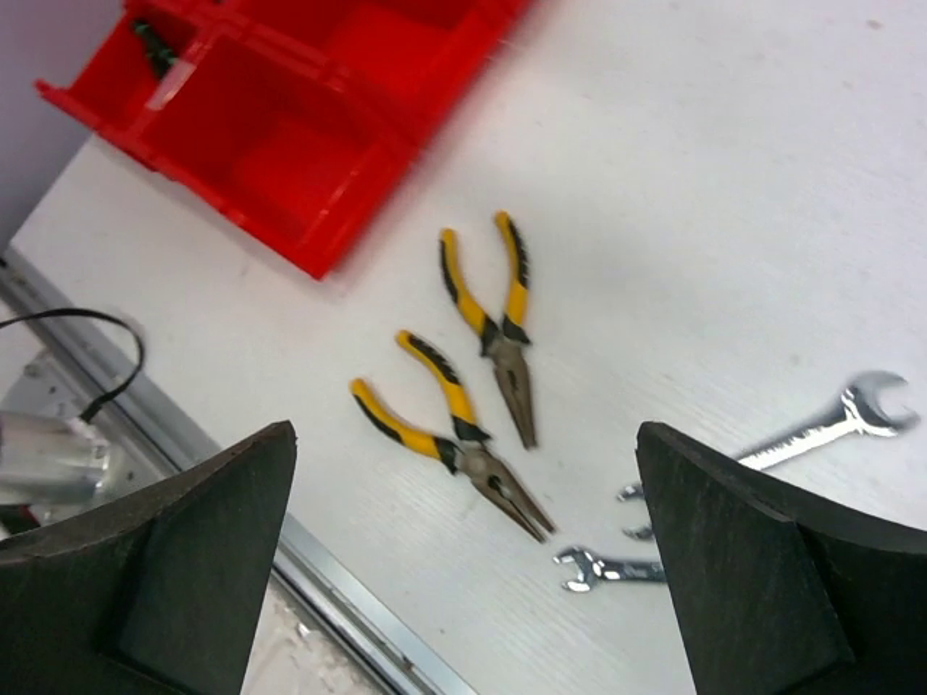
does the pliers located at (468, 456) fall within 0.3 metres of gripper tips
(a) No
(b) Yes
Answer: (b) Yes
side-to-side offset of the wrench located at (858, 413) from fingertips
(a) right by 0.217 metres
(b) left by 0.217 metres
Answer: (a) right by 0.217 metres
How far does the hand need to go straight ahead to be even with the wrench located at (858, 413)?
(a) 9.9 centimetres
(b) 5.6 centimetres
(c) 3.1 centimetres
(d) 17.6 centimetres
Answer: (a) 9.9 centimetres
